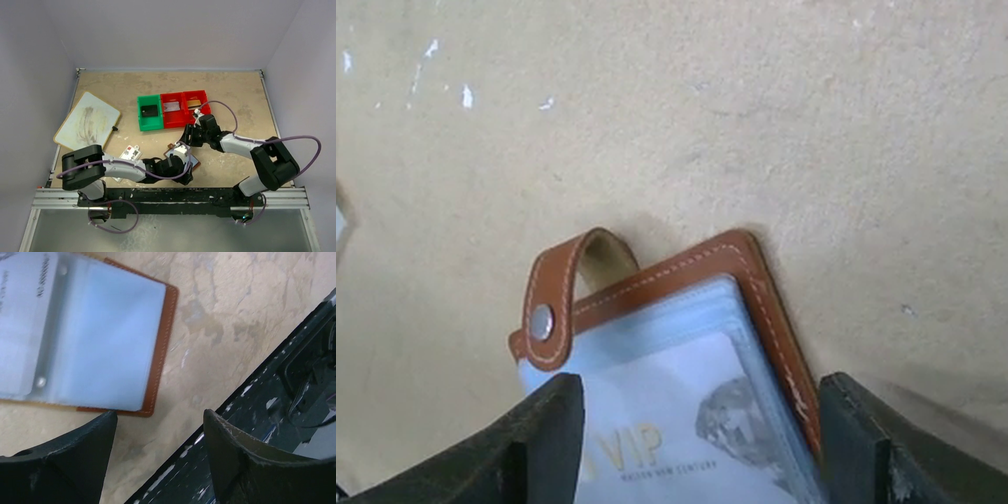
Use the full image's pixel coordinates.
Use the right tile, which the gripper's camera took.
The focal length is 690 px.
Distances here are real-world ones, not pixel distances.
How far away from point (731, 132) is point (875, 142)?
36 millimetres

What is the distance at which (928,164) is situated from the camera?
13.8 centimetres

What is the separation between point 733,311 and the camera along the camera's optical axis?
0.16 m

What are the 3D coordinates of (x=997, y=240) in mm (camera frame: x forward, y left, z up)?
(132, -63, 2)

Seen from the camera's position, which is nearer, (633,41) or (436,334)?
(633,41)

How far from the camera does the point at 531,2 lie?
19.9 centimetres

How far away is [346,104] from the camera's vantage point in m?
0.27

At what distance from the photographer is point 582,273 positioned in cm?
20.4

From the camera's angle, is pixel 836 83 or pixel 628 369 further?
pixel 628 369

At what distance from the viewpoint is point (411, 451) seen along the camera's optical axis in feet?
1.00

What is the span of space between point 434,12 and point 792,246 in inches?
5.62

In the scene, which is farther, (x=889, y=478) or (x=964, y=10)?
(x=964, y=10)

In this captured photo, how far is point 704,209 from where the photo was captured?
176 millimetres

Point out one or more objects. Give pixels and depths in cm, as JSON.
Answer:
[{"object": "white card", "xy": [694, 471], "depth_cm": 18.2}]

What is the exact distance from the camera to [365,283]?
29.6cm

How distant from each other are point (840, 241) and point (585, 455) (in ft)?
0.35

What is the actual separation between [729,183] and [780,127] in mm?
20

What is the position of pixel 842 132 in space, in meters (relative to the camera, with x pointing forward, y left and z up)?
(0.148, -0.036, 0.025)
